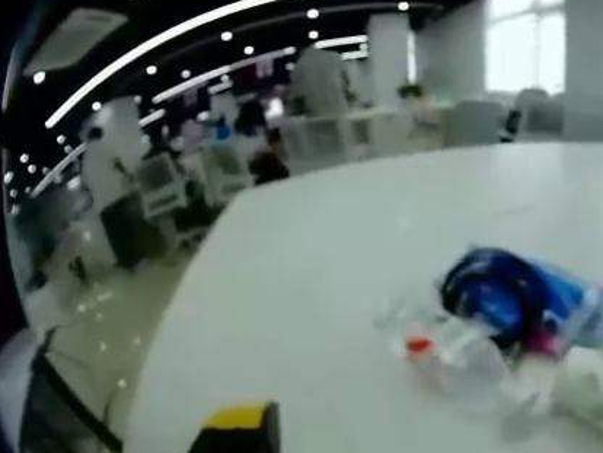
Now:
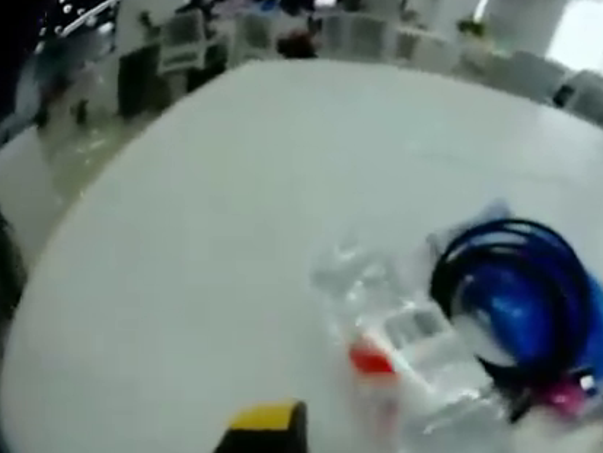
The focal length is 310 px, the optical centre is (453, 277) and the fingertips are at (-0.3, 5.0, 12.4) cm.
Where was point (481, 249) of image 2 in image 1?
[465, 277]
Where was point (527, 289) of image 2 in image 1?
[500, 290]
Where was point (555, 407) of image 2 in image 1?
[539, 348]
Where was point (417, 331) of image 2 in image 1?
[438, 325]
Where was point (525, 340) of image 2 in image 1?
[505, 317]
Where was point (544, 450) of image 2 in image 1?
[542, 377]
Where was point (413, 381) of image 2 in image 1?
[443, 345]
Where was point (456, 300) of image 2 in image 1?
[460, 309]
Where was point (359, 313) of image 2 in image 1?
[407, 325]
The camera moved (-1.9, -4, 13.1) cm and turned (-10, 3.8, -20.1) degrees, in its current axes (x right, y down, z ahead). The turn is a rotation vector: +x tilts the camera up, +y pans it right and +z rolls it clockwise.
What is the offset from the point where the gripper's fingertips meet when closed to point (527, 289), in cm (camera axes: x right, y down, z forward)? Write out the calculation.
Same point in image 1: (500, 290)
Lens distortion: small
Corrected for the turn = (500, 290) rotated by (10, -3.8, 20.1) degrees = (482, 249)
Disparity in x = 482 - 527 = -45 px
Pixels from centre = 482 - 453 = 29 px
Depth = (focal length × move right - pixels from centre × move ahead) / disparity = (310 × (-1.9) - 29 × 13.1) / (-45) = (-589 - 379.9) / (-45) = -968.9 / (-45) = 21.5 cm
Right of the camera ≈ 5.3 cm
Down from the camera ≈ 0.9 cm
From the fingertips = (right, down, depth) - fingertips = (5.3, 0.9, 21.5) - (-0.3, 5.0, 12.4) = (5.6, -4.1, 9.1) cm
Between the fingers? no
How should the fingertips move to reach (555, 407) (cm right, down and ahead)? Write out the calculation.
Same point in image 1: (539, 348)
Lens distortion: noticeable, but triangulation still works here
Corrected for the turn = (539, 348) rotated by (10, -3.8, 20.1) degrees = (496, 314)
Disparity in y = 314 - 407 = -93 px
Pixels from centre = 314 - 277 = 37 px
Depth = (focal length × move down - pixels from centre × move ahead) / disparity = (310 × (-4) - 37 × 13.1) / (-93) = (-1240 - 484.7) / (-93) = -1724.7 / (-93) = 18.5 cm
Right of the camera ≈ 6.8 cm
Down from the camera ≈ 8.6 cm
From the fingertips = (right, down, depth) - fingertips = (6.8, 8.6, 18.5) - (-0.3, 5.0, 12.4) = (7.1, 3.6, 6.1) cm
Between the fingers? no
